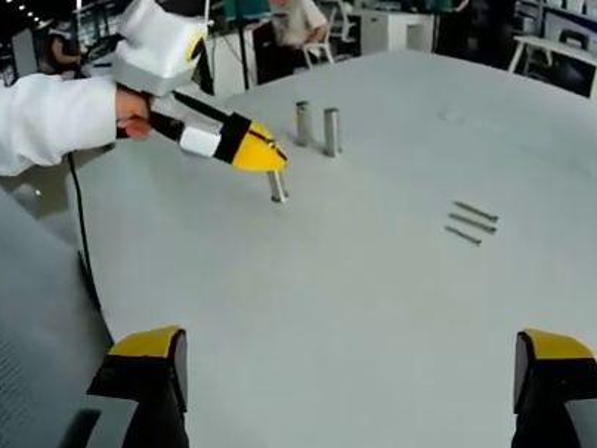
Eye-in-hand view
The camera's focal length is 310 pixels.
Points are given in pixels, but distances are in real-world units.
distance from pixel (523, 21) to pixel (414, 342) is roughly 5249 mm
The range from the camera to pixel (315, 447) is 158 mm.
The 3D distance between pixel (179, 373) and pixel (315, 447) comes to 132 mm.
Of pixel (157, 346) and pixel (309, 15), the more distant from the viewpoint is pixel (309, 15).
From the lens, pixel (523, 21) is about 3035 mm away.
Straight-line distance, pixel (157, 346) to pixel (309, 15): 2494 mm.
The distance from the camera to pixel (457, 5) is 2885 mm.
